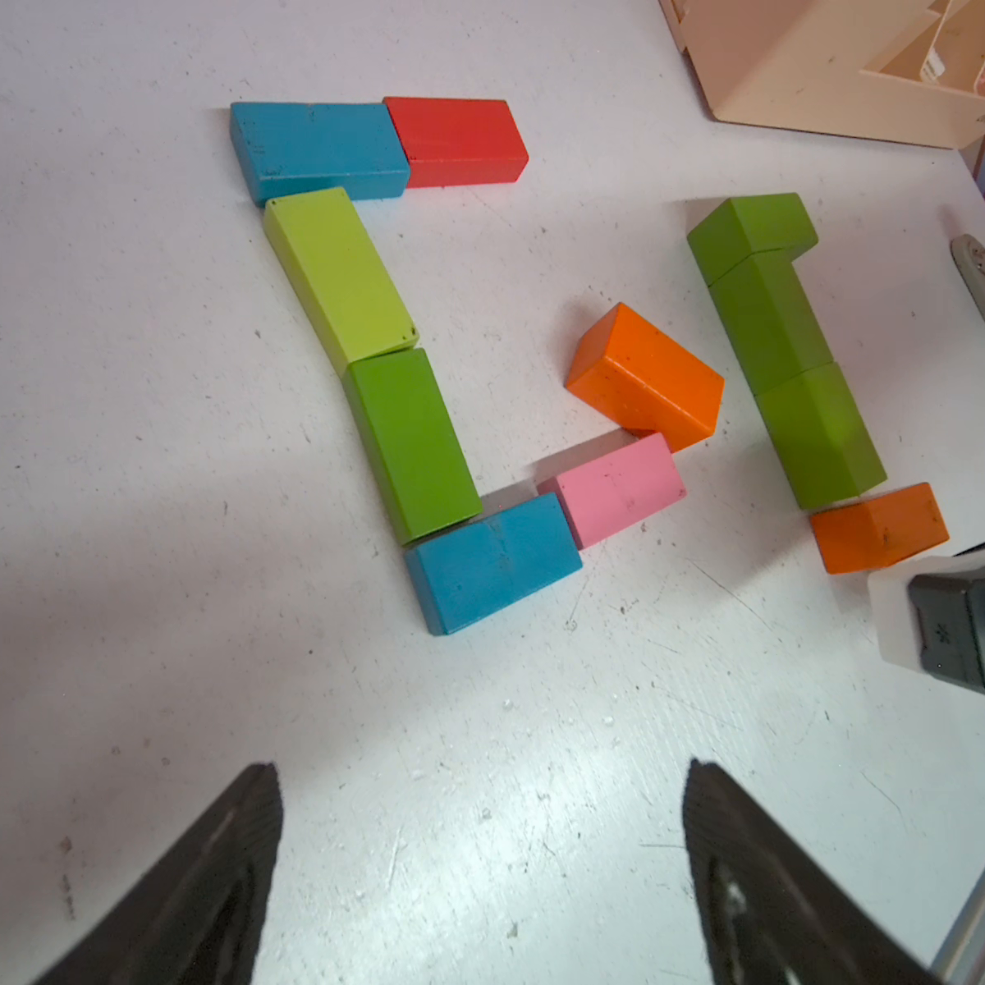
Input: Distance from the jaw tips to the light green block seen at (340, 281) along the approach axis?
Output: 0.14 meters
Input: Distance from the jaw tips to the orange end block seen at (877, 529) along the approach axis?
Output: 0.16 meters
Input: Distance from the jaw tips to the red block seen at (454, 140) along the approach axis?
Output: 0.20 meters
Input: Distance from the jaw tips to the slanted orange block seen at (648, 375) along the approach axis?
Output: 0.16 meters
Input: Distance from the jaw tips to the dark green block seen at (412, 444) along the approach axis?
Output: 0.11 meters
Input: Distance from the jaw tips to the pink block seen at (616, 486) along the approach axis?
Output: 0.13 meters
Input: How should I move, left or right, to get my gripper in line with the pink block seen at (616, 486)?
Output: right
